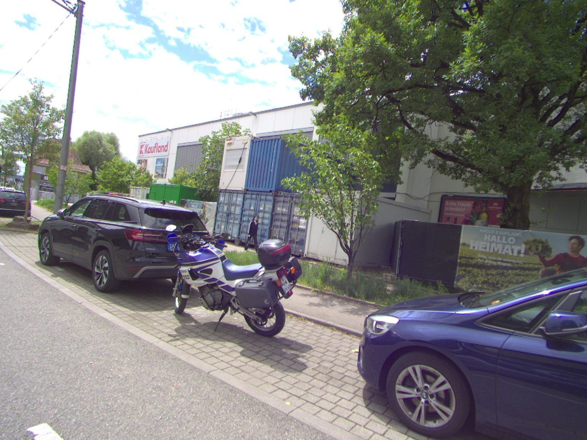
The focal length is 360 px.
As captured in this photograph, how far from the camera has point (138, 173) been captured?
4386 cm

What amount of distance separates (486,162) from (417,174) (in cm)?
1457

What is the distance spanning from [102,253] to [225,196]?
14.0 meters

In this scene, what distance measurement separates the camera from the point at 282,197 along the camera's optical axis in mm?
16775

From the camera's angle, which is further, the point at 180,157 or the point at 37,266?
the point at 180,157

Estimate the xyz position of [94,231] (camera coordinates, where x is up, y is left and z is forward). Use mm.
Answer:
(-202, 3613, 6496)

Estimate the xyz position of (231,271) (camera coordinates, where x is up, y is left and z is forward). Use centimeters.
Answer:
(-66, 83, 478)

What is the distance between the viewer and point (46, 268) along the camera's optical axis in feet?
25.1

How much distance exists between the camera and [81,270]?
7.86 meters

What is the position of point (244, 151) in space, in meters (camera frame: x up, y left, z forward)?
(3.52, 2.64, 19.33)

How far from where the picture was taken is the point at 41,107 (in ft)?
50.8

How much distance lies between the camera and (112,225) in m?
6.08

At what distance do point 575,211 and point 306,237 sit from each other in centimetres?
1446

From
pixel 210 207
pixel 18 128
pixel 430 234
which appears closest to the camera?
pixel 430 234

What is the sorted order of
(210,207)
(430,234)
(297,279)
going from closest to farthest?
(297,279), (430,234), (210,207)

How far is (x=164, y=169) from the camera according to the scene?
4731 cm

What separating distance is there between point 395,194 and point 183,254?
1977 centimetres

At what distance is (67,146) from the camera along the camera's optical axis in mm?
14146

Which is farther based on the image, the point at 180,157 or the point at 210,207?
the point at 180,157

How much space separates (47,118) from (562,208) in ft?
83.0

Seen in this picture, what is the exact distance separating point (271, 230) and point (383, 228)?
5149mm

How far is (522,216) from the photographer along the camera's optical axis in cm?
1432
